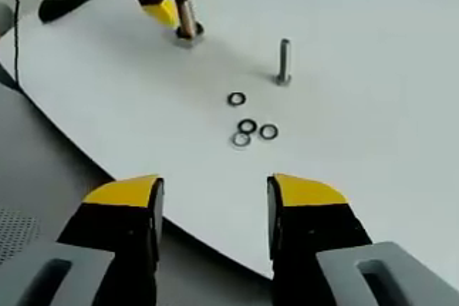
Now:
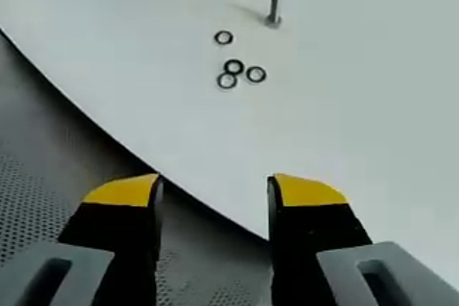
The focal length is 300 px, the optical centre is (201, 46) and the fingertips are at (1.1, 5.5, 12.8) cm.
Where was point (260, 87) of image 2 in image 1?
[273, 143]
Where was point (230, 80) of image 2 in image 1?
[244, 138]
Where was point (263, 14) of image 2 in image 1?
[273, 74]
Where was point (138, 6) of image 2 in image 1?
[154, 71]
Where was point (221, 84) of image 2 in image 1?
[236, 142]
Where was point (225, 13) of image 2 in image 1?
[237, 75]
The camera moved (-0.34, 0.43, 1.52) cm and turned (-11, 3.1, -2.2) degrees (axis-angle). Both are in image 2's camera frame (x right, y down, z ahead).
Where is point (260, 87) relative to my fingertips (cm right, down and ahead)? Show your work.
Same point in image 1: (273, 143)
Lens distortion: small
With the camera's turn undone = (273, 143) rotated by (11, -3.1, 2.2) degrees = (251, 84)
Parallax in x = 251 - 260 = -9 px, too small to triangulate
Depth by eye ≈ 26.6 cm
Right of the camera ≈ 5.4 cm
Down from the camera ≈ 3.7 cm
From the fingertips = (right, down, depth) - fingertips = (5.4, 3.7, 26.6) - (1.1, 5.5, 12.8) = (4.3, -1.8, 13.8) cm
Between the fingers? no
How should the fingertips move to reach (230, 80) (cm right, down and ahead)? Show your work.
Same point in image 1: (244, 138)
Lens distortion: small
With the camera's turn undone = (244, 138) rotated by (11, -3.1, 2.2) degrees = (224, 79)
Parallax in x = 224 - 230 = -6 px, too small to triangulate
Depth by eye ≈ 27.4 cm
Right of the camera = (x - centre x) × depth / focal length = (230 - 201) × 27.4 / 300 = 2.6 cm
Down from the camera = (y - centre y) × depth / focal length = (80 - 46) × 27.4 / 300 = 3.1 cm
From the fingertips = (right, down, depth) - fingertips = (2.6, 3.1, 27.4) - (1.1, 5.5, 12.8) = (1.5, -2.4, 14.6) cm
Between the fingers? no
